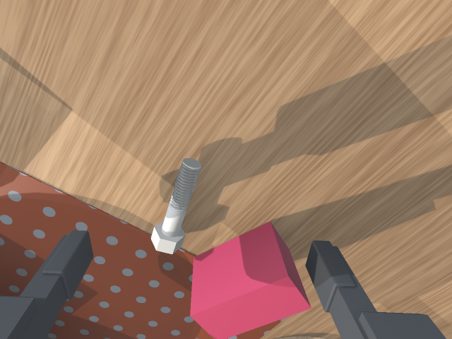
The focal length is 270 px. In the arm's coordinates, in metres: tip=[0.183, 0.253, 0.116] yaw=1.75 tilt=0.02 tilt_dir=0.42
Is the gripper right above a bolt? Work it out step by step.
Bolt: at (176, 209)
Going straight down, the gripper lands at: (200, 219)
Offset right in the picture: about -0.009 m
Offset up in the picture: about 0.012 m
Picture right, in the arm's axes = (cos(yaw), sin(yaw)) = (cos(1.75), sin(1.75)) = (-0.178, 0.984)
Picture up, in the arm's axes = (-sin(yaw), cos(yaw)) = (-0.984, -0.178)
Move = offset right * picture right + offset up * picture up = -0.009 * (-0.178, 0.984) + 0.012 * (-0.984, -0.178) = (-0.010, -0.011) m
Goal = tip + move = (0.183, 0.253) + (-0.010, -0.011) = (0.173, 0.242) m
Length of the move = sqrt((-0.010)^2 + (-0.011)^2) = 0.015 m
Lined up (within 0.02 m)? 0.015 < 0.02, so yes
